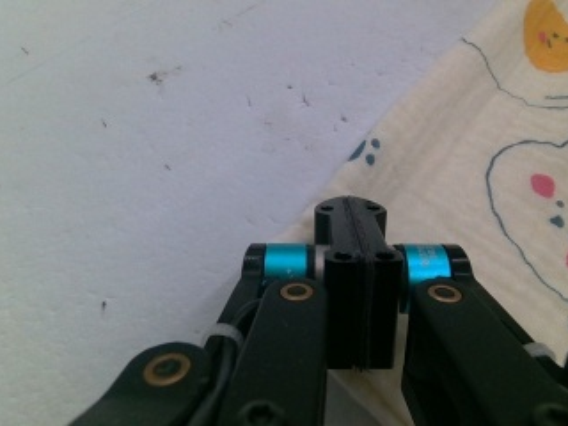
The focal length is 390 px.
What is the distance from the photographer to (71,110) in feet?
0.480

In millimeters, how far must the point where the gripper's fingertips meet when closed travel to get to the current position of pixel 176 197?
55

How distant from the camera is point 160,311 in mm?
109

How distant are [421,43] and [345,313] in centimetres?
13.1

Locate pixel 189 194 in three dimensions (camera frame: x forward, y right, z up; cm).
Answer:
(12.7, -3.0, 0.6)

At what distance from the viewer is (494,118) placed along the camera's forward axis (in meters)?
0.138

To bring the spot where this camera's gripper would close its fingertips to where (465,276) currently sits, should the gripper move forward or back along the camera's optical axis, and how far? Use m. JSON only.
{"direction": "back", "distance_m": 0.036}

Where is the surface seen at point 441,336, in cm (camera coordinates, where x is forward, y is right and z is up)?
(5.9, 2.5, -1.9)

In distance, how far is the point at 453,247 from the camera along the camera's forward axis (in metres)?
0.080

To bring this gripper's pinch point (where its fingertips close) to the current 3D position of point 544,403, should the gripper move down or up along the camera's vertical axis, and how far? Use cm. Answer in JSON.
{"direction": "down", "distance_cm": 1.7}

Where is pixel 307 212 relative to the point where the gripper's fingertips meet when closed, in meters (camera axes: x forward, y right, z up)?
(0.008, -0.009, 0.008)

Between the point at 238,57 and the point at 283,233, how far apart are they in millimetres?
82

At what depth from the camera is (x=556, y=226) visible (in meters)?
0.116

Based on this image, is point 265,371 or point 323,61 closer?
point 265,371

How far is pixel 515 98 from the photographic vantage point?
0.142m

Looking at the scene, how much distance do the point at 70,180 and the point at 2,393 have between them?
0.209ft

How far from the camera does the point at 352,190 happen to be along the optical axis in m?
0.112

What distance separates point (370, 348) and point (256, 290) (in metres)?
0.026

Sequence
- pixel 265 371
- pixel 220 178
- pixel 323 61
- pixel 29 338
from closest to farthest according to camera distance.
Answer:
pixel 265 371, pixel 29 338, pixel 220 178, pixel 323 61

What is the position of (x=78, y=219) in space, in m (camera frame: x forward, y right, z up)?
(0.124, -0.064, -0.002)

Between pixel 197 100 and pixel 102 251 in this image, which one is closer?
pixel 102 251

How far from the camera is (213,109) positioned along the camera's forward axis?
14.4 centimetres

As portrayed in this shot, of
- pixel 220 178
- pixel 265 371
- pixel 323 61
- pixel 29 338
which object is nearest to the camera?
pixel 265 371

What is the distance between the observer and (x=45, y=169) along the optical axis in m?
0.134

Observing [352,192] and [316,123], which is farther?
[316,123]

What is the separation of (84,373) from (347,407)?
0.223ft

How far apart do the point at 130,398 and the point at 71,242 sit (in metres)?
0.082
